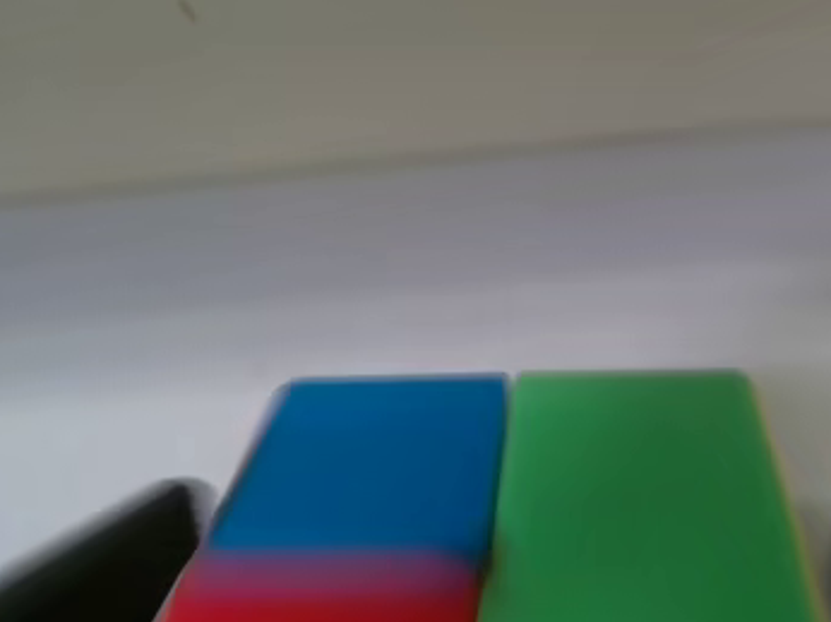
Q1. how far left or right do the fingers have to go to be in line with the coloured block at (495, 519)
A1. 0.004 m left

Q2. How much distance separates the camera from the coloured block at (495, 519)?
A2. 0.078 m

